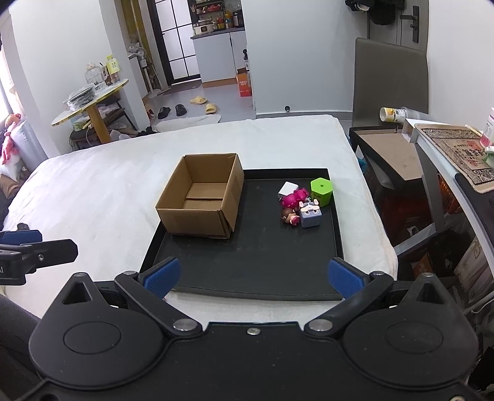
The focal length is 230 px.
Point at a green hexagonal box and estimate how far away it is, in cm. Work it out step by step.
Position in the image: (322, 191)
Edges: (310, 193), (332, 191)
Apparent size = √((332 − 310)² + (193 − 191)²) = 22 px
Actual size ≈ 5.1 cm
Distance from the camera = focal length × actual size / apparent size = 230 × 5.1 / 22 = 53.3 cm
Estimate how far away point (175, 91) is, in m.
2.81
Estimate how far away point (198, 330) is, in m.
0.05
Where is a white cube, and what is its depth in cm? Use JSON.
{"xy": [287, 189], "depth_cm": 56.0}
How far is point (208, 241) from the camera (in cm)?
50.0
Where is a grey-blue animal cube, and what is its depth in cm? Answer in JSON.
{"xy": [310, 214], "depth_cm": 47.5}
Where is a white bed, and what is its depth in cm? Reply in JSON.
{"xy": [92, 191], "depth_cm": 72.1}
